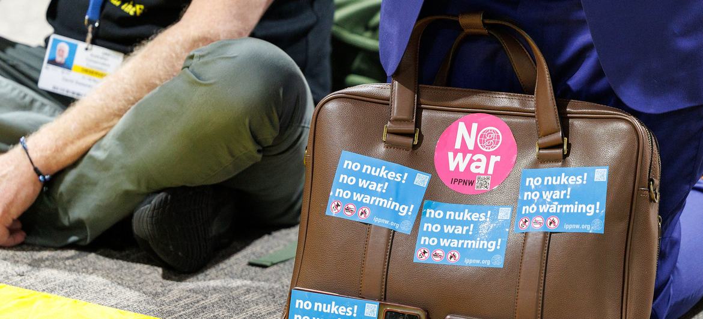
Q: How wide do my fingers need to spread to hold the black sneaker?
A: 0.11 metres.
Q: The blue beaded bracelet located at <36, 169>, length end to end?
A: 0.07 metres.
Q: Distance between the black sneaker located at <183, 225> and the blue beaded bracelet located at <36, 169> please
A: 0.21 metres.
